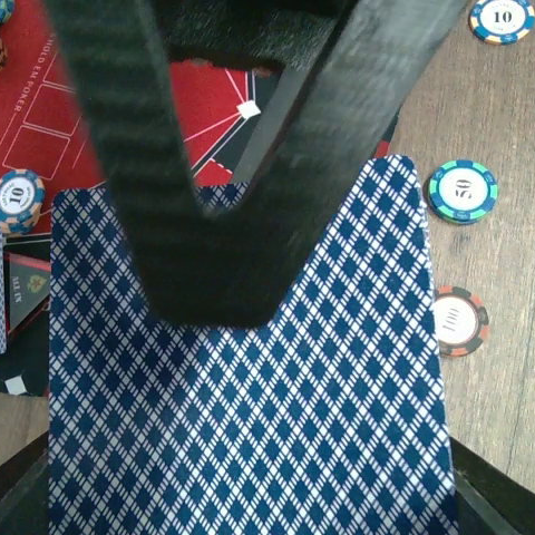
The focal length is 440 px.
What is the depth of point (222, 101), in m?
0.31
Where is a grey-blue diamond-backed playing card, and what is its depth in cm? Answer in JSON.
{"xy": [299, 424], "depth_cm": 6.2}
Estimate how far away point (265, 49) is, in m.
0.12
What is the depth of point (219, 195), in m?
0.08
